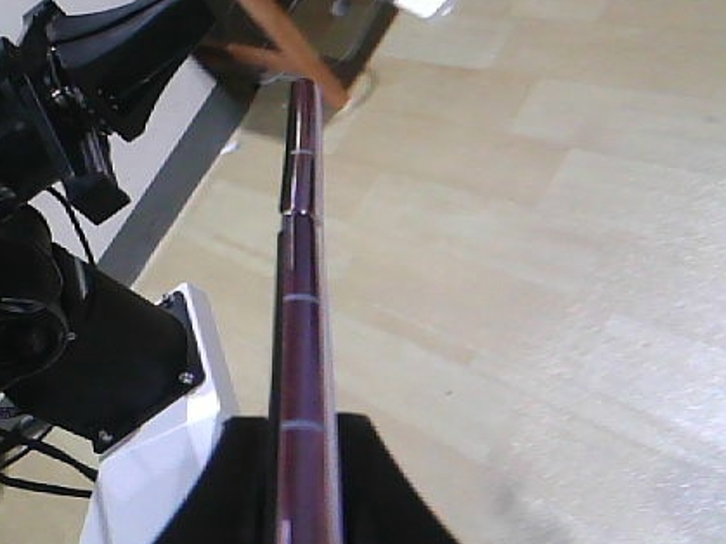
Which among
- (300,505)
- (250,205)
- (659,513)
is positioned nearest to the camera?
(300,505)

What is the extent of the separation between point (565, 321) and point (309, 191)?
45.49 inches

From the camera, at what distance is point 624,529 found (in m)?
1.10

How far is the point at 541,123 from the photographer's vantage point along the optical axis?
1.48 m

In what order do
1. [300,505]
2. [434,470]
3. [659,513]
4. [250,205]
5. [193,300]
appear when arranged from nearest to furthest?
[300,505] < [193,300] < [659,513] < [434,470] < [250,205]

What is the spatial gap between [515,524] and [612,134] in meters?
0.63

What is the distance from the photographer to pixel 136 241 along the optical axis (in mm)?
1828

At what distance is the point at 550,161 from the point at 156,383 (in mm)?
1031

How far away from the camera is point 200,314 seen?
57.7 cm

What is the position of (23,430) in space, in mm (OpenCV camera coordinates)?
(-204, 95, 503)

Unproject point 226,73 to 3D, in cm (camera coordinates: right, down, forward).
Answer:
(-31.1, -45.5, 193.3)

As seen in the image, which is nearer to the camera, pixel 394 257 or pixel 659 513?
pixel 659 513

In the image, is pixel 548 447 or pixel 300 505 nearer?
pixel 300 505

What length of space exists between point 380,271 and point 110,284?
39.81 inches

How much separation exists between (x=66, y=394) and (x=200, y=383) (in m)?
0.11

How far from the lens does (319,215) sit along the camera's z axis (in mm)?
153

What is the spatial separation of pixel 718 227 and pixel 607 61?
0.39 metres

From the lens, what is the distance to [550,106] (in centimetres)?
148.8

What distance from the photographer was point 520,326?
4.274ft

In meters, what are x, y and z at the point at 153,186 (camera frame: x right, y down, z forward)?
(-0.466, -0.192, 1.877)

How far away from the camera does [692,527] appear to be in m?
1.06

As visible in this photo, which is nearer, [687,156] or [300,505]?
[300,505]

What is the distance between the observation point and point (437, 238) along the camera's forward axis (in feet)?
4.78
